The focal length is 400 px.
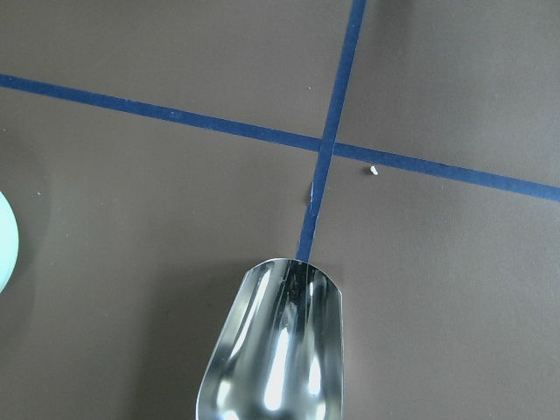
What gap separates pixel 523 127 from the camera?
0.301 metres

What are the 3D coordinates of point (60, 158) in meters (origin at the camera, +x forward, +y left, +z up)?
(0.320, 0.175, 0.040)

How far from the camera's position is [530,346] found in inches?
11.70

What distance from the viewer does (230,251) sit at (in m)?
0.311

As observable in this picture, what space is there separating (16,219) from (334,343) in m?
0.267

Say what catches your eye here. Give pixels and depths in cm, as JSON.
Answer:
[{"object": "scoop", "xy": [275, 351], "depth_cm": 28.6}]

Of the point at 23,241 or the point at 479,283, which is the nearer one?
the point at 479,283

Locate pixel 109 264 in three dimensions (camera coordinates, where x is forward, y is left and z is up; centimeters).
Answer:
(31.6, 13.4, -4.4)

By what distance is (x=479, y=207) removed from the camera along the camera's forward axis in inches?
11.85

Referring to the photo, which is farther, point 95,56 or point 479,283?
point 95,56

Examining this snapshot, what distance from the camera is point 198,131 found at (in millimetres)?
315

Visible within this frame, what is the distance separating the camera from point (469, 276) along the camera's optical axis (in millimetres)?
301

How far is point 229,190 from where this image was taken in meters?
0.312

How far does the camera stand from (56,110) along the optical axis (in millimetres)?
321

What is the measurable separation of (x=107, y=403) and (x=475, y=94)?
0.368 metres

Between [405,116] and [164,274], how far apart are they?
0.220 m

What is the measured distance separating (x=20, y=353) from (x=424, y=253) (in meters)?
0.325
